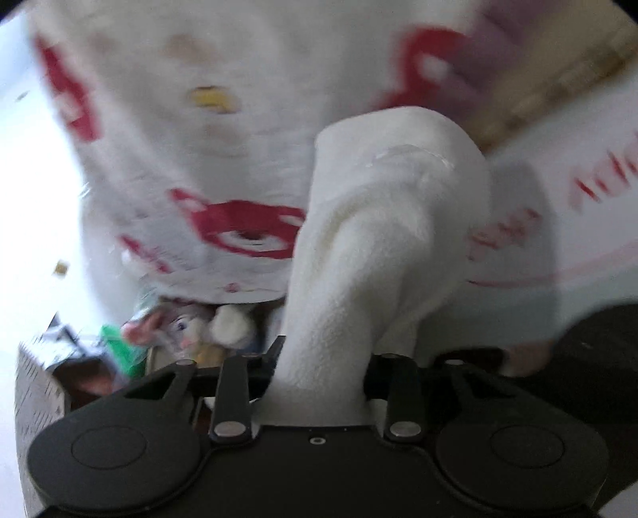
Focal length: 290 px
- How far into the scene is point (167, 303), counting from the camera? Tell me briefly.
- It's roughly 36.9 inches from the lens.
- How far into the scene is point (118, 197), counting from the camera? Tell me briefly.
- It's roughly 19.9 inches from the lens.
- How far into the scene is point (421, 104), counting from the camera? Tell me briefly.
- It's roughly 8.6 inches from the lens.
- How far into the scene is point (470, 42), counting from the camera? Tell me briefly.
- It's roughly 5.8 inches from the lens.
